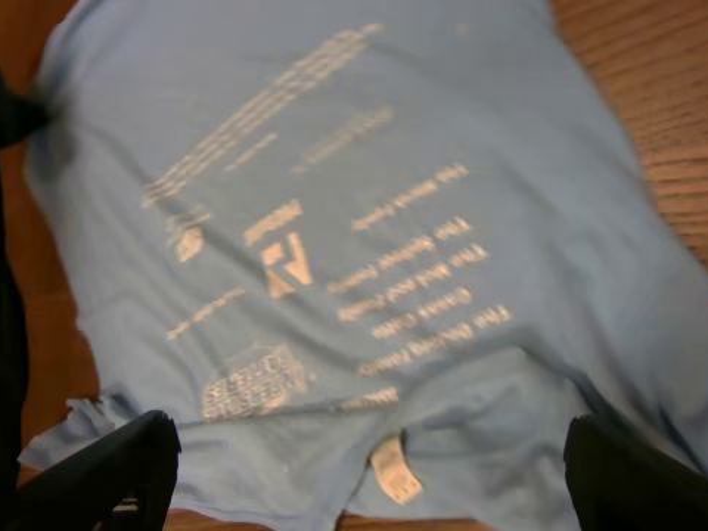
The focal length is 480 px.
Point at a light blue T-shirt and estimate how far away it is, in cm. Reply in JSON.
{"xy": [376, 258], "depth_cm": 32.7}
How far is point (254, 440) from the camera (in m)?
0.369
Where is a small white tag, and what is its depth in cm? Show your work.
Location: (398, 484)
Endpoints: (382, 443), (408, 502)
Span in pixels = sqrt((408 - 382)**2 + (502 - 443)**2) = 64 px
Real span ~ 4.0 cm
Distance from the camera = focal length * real span / span in pixels = 480 * 4.0 / 64 = 30.0 cm
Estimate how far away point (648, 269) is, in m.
0.252
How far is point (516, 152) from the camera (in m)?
0.285
